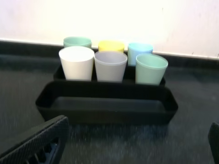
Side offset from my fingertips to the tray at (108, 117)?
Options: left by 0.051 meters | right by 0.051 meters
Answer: left by 0.051 meters
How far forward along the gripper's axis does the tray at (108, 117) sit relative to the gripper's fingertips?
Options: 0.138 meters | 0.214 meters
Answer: 0.138 meters
